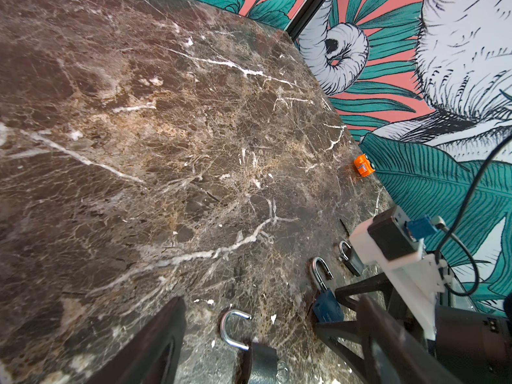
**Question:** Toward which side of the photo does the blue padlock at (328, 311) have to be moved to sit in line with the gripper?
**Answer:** Left

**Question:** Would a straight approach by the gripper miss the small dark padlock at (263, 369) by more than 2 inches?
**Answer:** Yes

